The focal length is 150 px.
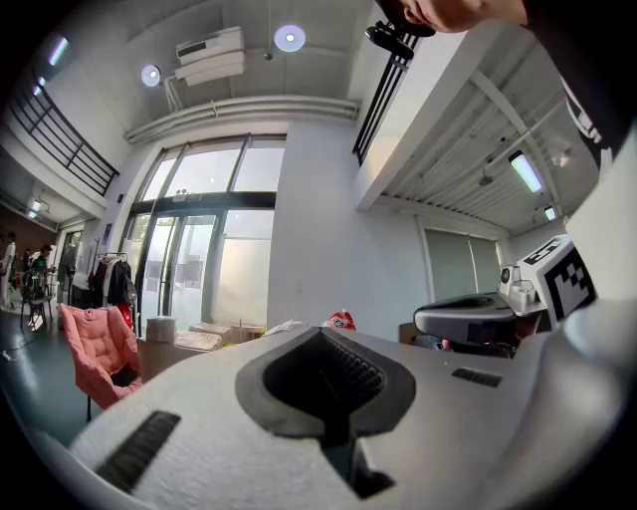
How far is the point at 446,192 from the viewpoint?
1955 millimetres

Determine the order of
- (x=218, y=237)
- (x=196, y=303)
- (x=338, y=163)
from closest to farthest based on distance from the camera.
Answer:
(x=196, y=303) → (x=218, y=237) → (x=338, y=163)

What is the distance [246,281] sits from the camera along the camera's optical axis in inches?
80.23

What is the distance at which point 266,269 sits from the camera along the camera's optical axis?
2121mm

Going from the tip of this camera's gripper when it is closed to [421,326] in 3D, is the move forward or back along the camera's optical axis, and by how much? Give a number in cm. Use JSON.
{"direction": "forward", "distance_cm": 2.2}

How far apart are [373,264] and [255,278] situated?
169.3 centimetres

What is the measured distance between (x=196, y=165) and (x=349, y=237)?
3.504 m

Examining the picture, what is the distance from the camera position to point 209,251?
6.646 ft

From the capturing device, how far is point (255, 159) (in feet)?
8.635

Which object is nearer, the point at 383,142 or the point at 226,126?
the point at 383,142

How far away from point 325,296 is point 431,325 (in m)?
1.738

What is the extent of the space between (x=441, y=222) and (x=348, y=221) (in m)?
2.078

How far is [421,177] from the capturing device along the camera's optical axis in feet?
5.780

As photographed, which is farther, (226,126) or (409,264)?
(226,126)

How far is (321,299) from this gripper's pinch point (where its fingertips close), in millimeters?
1747

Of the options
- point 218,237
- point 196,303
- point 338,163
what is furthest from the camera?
point 338,163

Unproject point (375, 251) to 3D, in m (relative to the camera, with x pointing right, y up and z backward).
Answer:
(0.829, 0.035, -2.063)

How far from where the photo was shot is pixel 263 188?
8.028 feet

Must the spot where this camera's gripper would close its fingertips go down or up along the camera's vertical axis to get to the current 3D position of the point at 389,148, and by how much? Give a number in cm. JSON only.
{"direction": "up", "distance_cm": 110.8}

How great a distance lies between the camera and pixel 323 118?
2.734 meters

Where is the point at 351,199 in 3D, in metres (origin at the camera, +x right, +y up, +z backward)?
(0.535, 0.851, -2.244)

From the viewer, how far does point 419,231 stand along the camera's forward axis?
231.2cm

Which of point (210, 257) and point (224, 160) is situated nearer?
point (210, 257)

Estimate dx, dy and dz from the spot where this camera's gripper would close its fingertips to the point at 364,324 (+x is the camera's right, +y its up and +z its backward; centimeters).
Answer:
(59.2, -84.3, -165.4)

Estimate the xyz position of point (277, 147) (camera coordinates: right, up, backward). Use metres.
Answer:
(-0.878, 2.306, -2.806)

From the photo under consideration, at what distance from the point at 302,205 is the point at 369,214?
1043 mm

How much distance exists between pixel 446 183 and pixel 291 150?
264.7 cm
